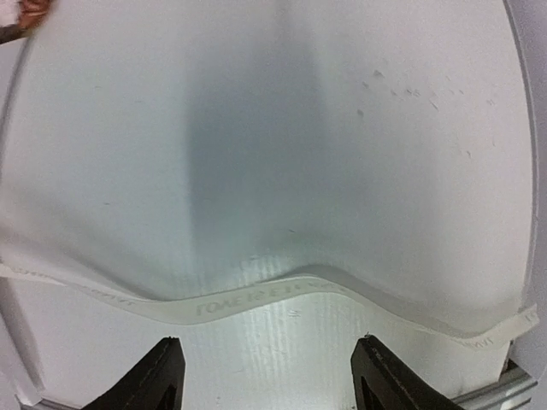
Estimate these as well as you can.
<question>Looking at this photo, what's the depth of the surface at (35, 141)?</question>
<answer>7.6 inches</answer>
<question>Estimate the true distance between the surface at (483, 156) and the surface at (391, 198).</question>
<answer>3.6 inches</answer>
<question>How much distance lies between the surface at (501, 84) and the surface at (23, 303), point to point?</question>
<answer>19.1 inches</answer>
<question>In three-dimensional space, how far apart are the surface at (106, 320) and the surface at (305, 210)?</question>
<answer>7.3 inches</answer>
<question>Along the viewing direction, how far away is the surface at (501, 84)?</question>
<answer>7.1 inches</answer>
